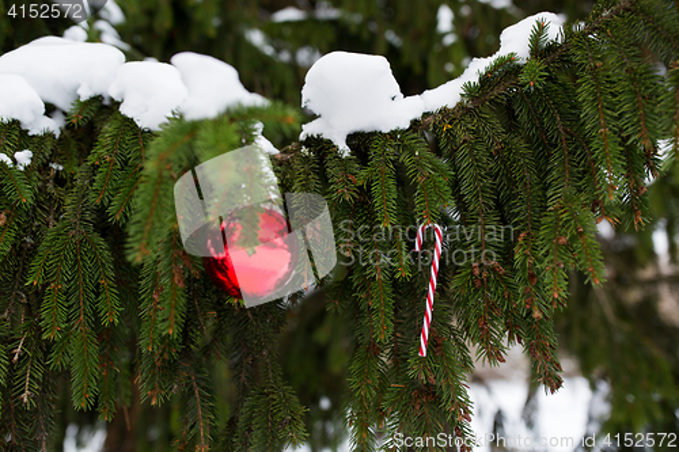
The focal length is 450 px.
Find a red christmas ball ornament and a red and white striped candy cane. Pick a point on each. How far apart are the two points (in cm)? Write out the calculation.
Red christmas ball ornament: at (247, 261), depth ≈ 38.7 cm
Red and white striped candy cane: at (431, 281), depth ≈ 41.9 cm
Offset across the image ≈ 16.6 cm
Depth offset = 41.9 − 38.7 = 3.2 cm
Distance = √(offset across the image² + depth offset²) = √(16.6² + 3.2²) = 16.9 cm
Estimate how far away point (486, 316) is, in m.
0.399
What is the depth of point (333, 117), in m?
0.448
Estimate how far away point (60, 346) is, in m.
0.416
